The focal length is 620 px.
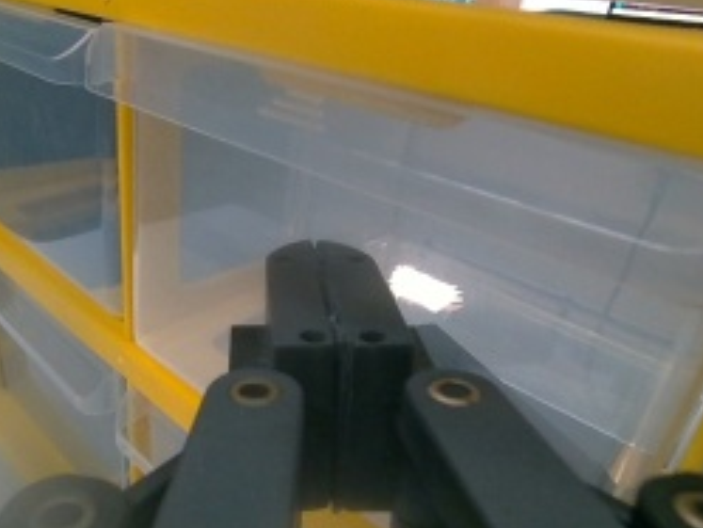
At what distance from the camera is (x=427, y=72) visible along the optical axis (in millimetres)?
84

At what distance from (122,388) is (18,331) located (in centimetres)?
6.1

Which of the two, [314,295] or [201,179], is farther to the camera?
[201,179]

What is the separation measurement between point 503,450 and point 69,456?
0.220 meters

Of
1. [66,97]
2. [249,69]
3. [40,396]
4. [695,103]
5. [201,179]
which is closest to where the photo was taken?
[695,103]

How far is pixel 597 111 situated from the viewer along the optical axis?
7.3 centimetres

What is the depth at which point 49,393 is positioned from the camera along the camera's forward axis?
0.761 feet

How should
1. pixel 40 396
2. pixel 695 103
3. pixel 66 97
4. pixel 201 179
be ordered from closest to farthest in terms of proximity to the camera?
pixel 695 103, pixel 201 179, pixel 66 97, pixel 40 396

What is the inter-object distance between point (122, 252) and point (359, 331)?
8.9cm

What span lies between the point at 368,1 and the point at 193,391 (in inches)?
3.88

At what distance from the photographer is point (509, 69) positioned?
77 millimetres

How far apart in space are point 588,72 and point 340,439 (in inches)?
2.11

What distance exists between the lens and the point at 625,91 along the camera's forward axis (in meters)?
0.071

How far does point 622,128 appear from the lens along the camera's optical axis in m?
0.072

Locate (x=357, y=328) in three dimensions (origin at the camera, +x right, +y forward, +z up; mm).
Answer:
(0, 85, -9)

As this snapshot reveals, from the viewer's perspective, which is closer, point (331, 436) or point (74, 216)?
point (331, 436)

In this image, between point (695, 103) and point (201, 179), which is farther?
point (201, 179)

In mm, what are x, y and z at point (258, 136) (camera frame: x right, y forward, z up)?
(-14, 91, 19)

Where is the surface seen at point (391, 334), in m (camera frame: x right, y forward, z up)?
(0.005, 0.085, -0.009)

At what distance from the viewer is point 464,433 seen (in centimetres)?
6.6

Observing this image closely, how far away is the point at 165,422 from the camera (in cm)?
16.1

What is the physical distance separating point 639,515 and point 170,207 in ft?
0.357

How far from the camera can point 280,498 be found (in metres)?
0.053
